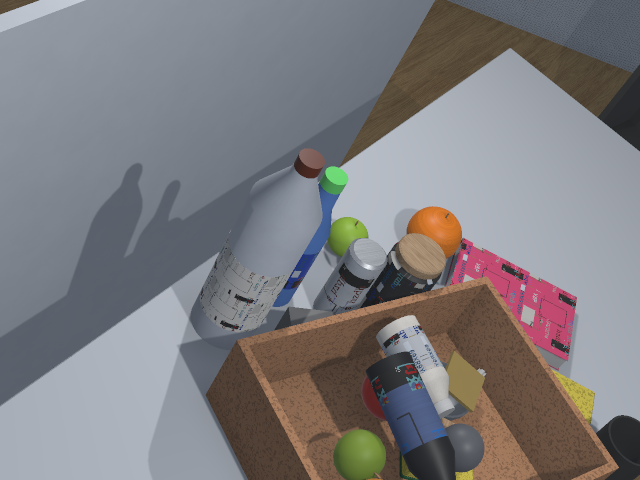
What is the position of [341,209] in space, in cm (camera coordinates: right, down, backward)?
(3.2, -4.6, -154.2)

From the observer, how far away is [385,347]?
4.114 feet

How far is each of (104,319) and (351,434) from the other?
79.1 centimetres

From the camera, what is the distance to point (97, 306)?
1.766 m

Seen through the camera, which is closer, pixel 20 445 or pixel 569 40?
pixel 20 445

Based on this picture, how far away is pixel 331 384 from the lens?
132.0 centimetres

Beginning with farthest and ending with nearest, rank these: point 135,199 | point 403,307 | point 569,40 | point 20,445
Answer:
point 569,40, point 135,199, point 403,307, point 20,445

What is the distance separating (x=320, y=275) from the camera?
1439 mm

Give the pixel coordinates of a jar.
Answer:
(407,270)

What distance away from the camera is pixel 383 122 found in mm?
3035

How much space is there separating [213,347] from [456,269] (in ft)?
1.360

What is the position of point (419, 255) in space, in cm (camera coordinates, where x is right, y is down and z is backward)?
(12.9, 2.0, -132.4)

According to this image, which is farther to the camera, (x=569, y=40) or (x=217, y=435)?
(x=569, y=40)

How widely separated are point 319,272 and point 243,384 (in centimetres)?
31.6

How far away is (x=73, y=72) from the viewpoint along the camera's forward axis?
1144 mm

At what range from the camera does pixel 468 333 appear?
4.661 ft

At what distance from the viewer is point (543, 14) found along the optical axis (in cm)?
364.3

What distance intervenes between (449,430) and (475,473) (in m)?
0.145
